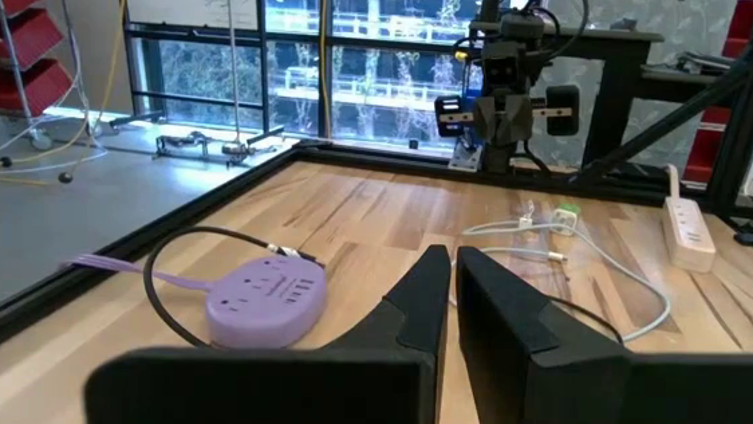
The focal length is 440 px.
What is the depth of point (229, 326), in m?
0.325
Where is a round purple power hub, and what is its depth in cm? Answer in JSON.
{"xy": [267, 299], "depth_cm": 35.6}
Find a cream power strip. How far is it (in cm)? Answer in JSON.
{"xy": [690, 243], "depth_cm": 52.3}
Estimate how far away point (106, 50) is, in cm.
380.4
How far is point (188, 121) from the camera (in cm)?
387.8
